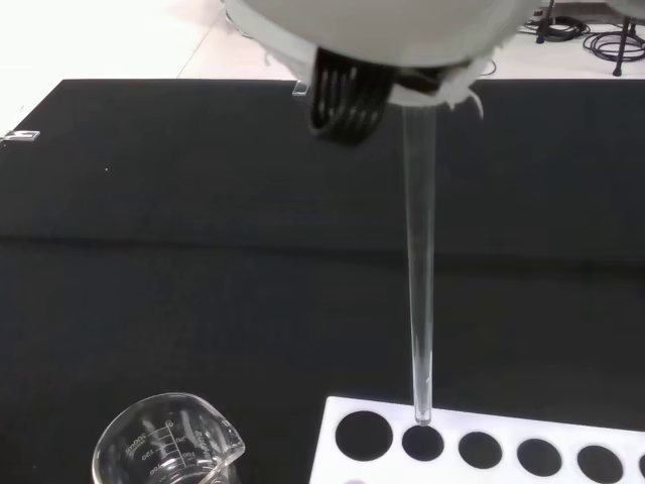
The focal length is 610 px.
Along the camera's viewing axis, point x=354, y=280 is 53.4 centimetres out.
The image puts point x=399, y=441 at a depth of 32.2 centimetres.
The range from the camera to point x=138, y=382 is 46.8 centimetres.
In camera coordinates, point x=600, y=158 has a depth of 64.4 centimetres.
From the lens, point x=145, y=140 is about 73.6 centimetres away.
The distance of point x=600, y=158 from point x=625, y=36 is about 213.1 centimetres.
